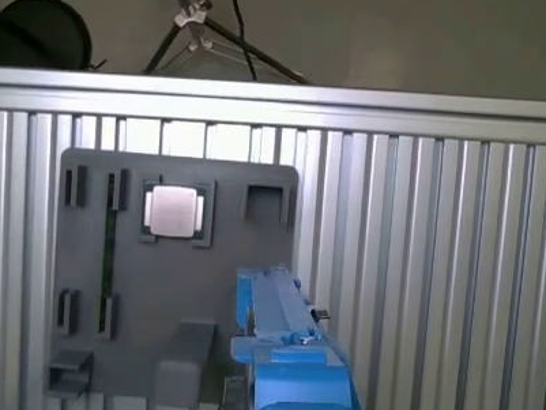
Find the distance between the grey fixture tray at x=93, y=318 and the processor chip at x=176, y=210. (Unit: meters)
0.120 meters
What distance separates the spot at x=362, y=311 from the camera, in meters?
0.481 meters
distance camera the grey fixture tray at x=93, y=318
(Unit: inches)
17.9 inches
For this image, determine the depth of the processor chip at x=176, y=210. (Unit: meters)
0.449 meters
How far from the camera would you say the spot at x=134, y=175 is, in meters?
0.458 meters
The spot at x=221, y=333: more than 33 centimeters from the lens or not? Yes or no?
yes
